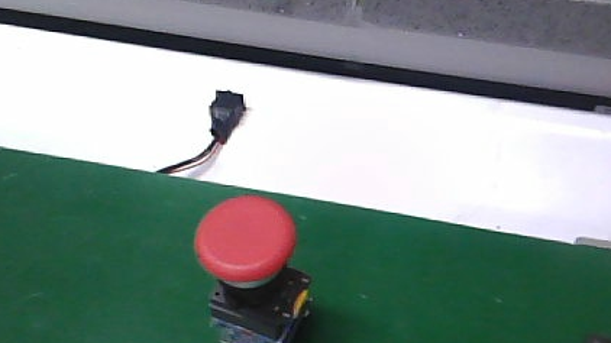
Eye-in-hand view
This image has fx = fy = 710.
Please state how far the small black connector near (228,110) has to travel left/right, up/down and forward/back, in directions relative to the camera, to get to the red button near (246,238).
A. 4 centimeters to the left, 8 centimeters down and 24 centimeters back
B. 4 centimeters to the left, 8 centimeters up and 24 centimeters back
C. 4 centimeters to the right, 8 centimeters down and 24 centimeters back
D. 4 centimeters to the right, 8 centimeters up and 24 centimeters back
C
Does the width of the red button near (246,238) exceed 4.9 centimeters?
A. No
B. Yes
A
